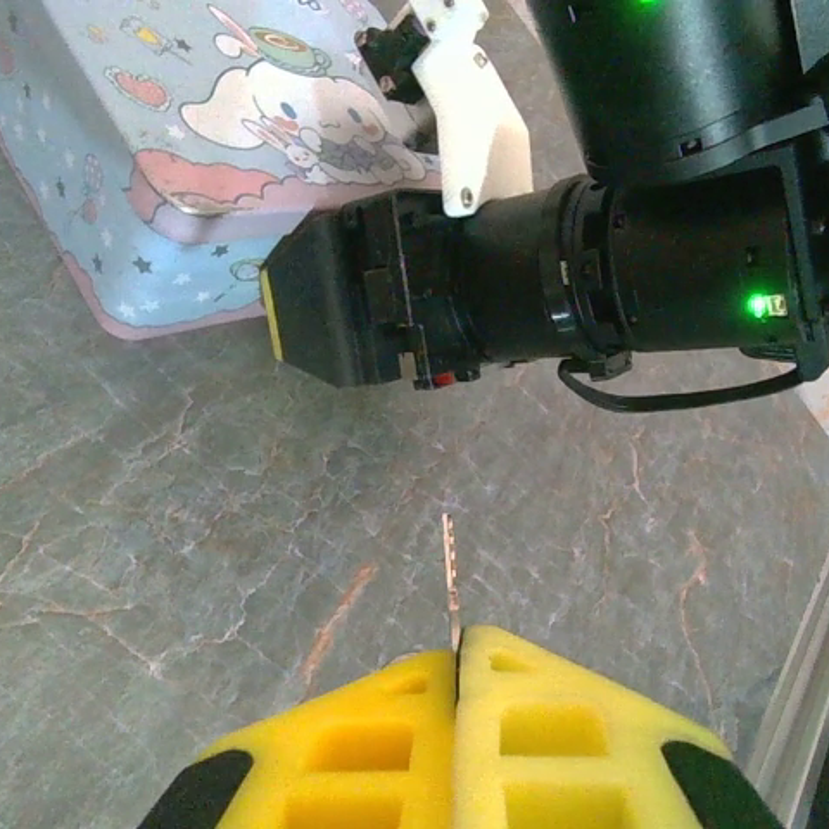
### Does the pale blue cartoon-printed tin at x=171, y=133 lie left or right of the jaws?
left

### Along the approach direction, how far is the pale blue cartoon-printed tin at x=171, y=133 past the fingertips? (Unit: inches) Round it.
about 6 inches

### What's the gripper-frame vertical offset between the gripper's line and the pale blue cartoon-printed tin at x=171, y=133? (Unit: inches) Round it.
2 inches up

